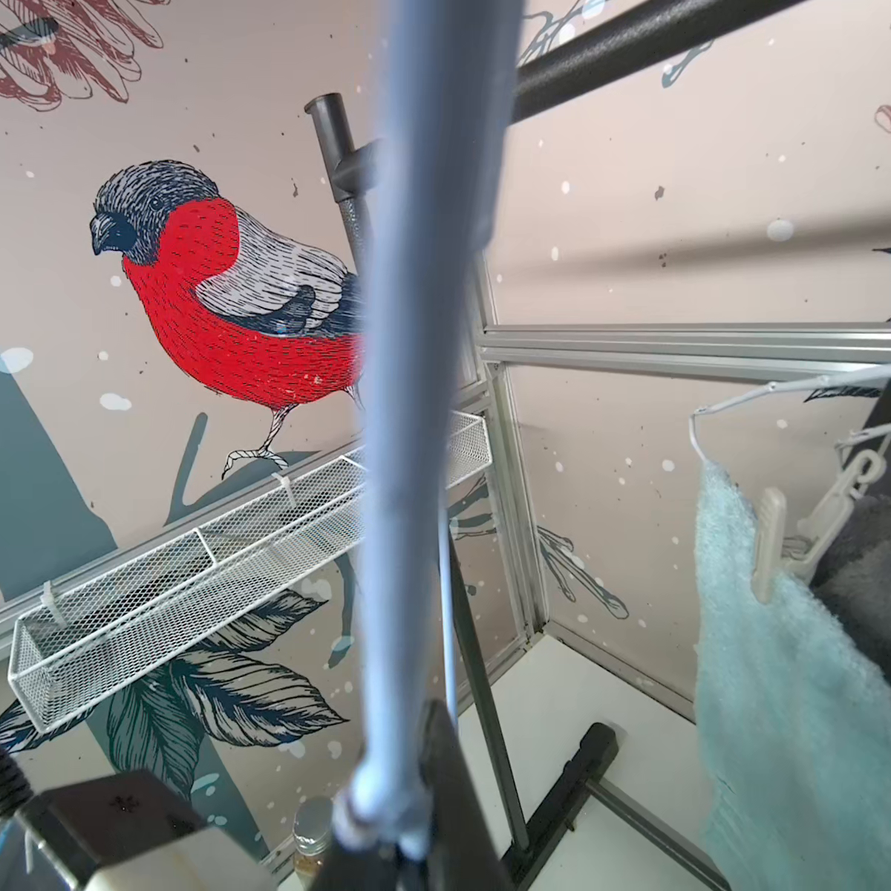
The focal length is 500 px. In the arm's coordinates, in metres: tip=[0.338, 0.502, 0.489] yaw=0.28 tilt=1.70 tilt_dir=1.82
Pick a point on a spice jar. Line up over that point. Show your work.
Spice jar: at (317, 811)
Where the gripper would land: (412, 725)
Error right in the picture ≈ -0.010 m
Error up in the picture ≈ -0.024 m
Picture right, in the arm's axes = (cos(yaw), sin(yaw)) = (cos(0.28), sin(0.28)) = (0.961, 0.276)
Picture up, in the arm's axes = (-sin(yaw), cos(yaw)) = (-0.276, 0.961)
Move = error right × picture right + error up × picture up = -0.010 × (0.961, 0.276) + (-0.024) × (-0.276, 0.961) = (-0.003, -0.026) m
Target = tip + move = (0.338, 0.502) + (-0.003, -0.026) = (0.335, 0.476) m
Length of the move = √((-0.003)² + (-0.026)²) = 0.026 m
Lined up before the move (within 0.02 m)? 0.026 ≥ 0.02, so no
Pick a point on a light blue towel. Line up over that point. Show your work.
Light blue towel: at (846, 805)
Where the gripper would land: (412, 725)
Error right in the picture ≈ 0.137 m
Error up in the picture ≈ 0.066 m (as if seen from straight overhead; perspective puts the point's pixel below the landing spot)
Picture right, in the arm's axes = (cos(yaw), sin(yaw)) = (cos(0.28), sin(0.28)) = (0.961, 0.276)
Picture up, in the arm's axes = (-sin(yaw), cos(yaw)) = (-0.276, 0.961)
Move = error right × picture right + error up × picture up = 0.137 × (0.961, 0.276) + 0.066 × (-0.276, 0.961) = (0.113, 0.101) m
Target = tip + move = (0.338, 0.502) + (0.113, 0.101) = (0.451, 0.603) m
Length of the move = √(0.113² + 0.101²) = 0.152 m
Lined up before the move (within 0.02 m)? 0.152 ≥ 0.02, so no
